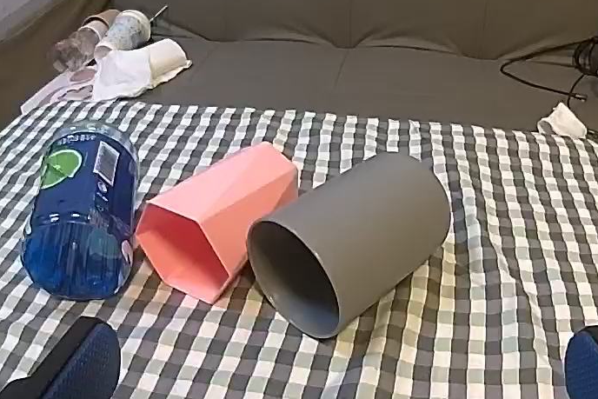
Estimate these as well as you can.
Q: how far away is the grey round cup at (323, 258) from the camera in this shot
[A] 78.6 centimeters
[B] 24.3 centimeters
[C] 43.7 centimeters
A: B
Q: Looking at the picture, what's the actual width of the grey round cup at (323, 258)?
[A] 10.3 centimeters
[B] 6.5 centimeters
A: B
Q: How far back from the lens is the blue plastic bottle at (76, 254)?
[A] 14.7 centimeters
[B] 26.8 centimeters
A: B
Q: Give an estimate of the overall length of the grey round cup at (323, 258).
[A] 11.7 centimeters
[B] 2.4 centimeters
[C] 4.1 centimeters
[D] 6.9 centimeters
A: A
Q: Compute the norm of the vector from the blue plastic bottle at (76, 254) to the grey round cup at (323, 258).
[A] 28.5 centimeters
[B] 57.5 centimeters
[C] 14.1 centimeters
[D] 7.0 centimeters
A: C
